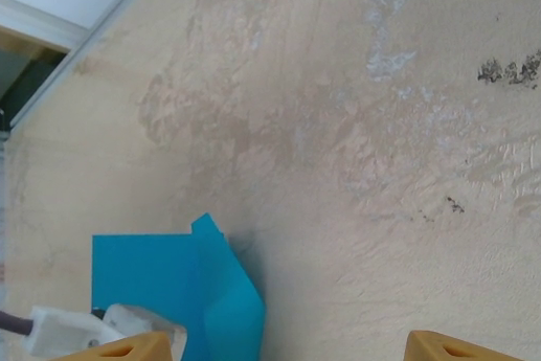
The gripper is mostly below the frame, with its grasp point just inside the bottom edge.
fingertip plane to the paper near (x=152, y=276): 18.0 cm.
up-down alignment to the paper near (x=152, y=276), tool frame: 11.6 cm down.
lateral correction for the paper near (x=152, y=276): 10.3 cm left.
